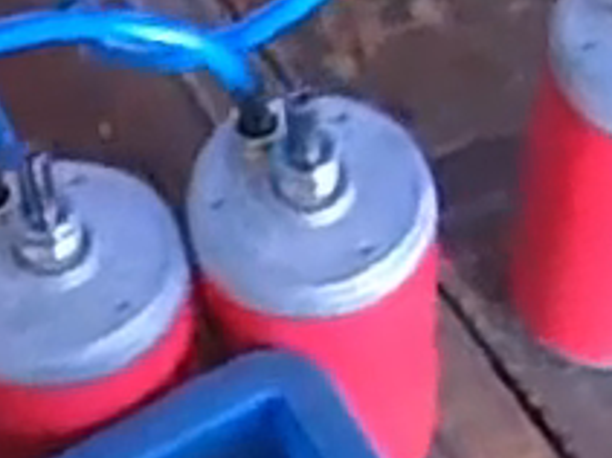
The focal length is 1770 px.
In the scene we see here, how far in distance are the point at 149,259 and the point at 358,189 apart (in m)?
0.07

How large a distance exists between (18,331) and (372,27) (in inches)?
11.77

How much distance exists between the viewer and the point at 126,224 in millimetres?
532

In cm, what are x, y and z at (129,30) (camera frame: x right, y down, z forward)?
(-5.0, -5.6, 50.9)

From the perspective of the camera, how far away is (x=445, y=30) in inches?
30.13

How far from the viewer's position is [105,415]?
553 millimetres

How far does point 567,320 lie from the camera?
662mm

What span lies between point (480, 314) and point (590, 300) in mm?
61

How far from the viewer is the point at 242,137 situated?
53.9 centimetres

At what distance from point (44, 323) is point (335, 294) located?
0.275 ft

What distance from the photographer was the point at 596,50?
55.0cm

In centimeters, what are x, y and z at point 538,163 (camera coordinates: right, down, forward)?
(8.4, -2.4, 63.5)

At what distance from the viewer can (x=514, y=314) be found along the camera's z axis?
700mm

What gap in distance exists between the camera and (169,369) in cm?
55.4

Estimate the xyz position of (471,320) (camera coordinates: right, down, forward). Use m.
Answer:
(0.066, 0.036, 0.701)

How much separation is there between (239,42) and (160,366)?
0.357ft

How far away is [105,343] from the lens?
515 millimetres
